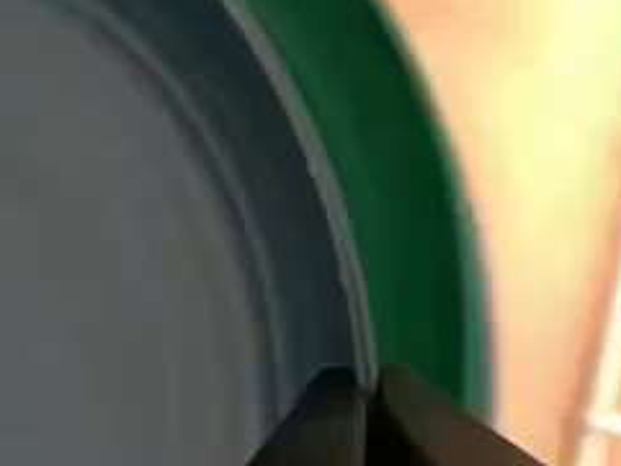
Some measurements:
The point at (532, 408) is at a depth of 21.0 cm.
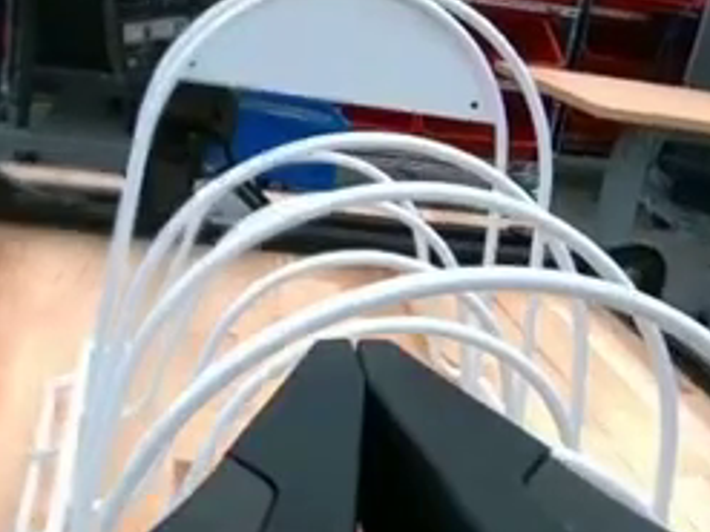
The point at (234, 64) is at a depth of 44.2 cm.
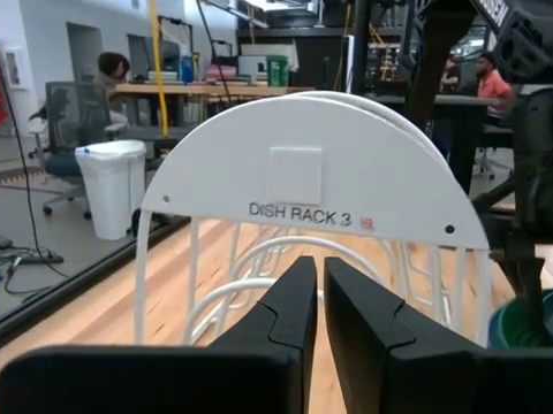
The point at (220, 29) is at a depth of 447.0 cm.
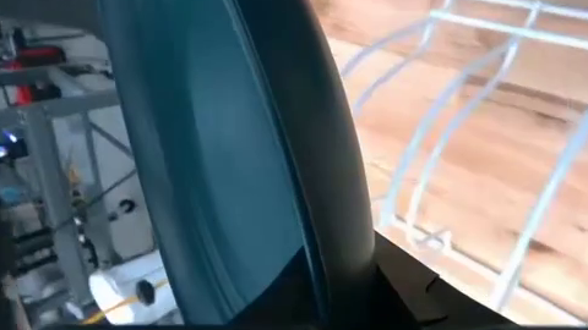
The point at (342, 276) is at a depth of 7.1 cm.
